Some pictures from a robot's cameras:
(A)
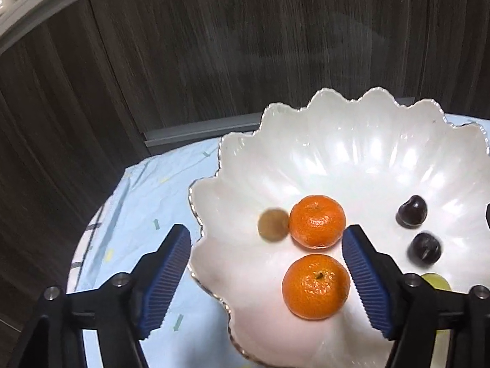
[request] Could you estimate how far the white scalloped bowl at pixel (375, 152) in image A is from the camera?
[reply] Close to 26.6 cm.
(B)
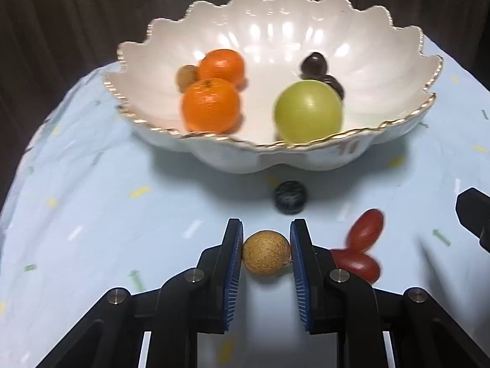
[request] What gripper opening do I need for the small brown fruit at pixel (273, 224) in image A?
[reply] Just about 2.6 cm.
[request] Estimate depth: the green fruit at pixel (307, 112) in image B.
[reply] 15.6 cm, roughly.
